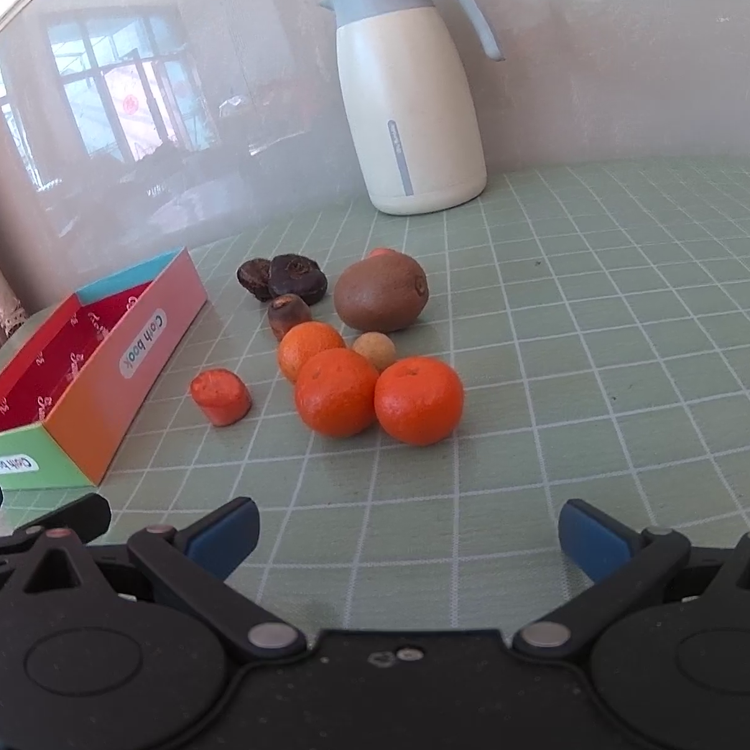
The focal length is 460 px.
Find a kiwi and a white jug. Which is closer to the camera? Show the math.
Kiwi: pixel (382, 295), depth ≈ 26.8 cm
White jug: pixel (406, 89), depth ≈ 36.5 cm
Depths: 26.8 < 36.5
Closer to the camera: kiwi
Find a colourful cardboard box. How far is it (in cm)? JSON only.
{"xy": [53, 418], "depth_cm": 21.3}
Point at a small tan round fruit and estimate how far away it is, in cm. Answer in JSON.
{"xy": [382, 348], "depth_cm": 24.8}
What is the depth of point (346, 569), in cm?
16.9
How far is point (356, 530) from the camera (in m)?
0.183
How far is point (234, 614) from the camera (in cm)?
5.9
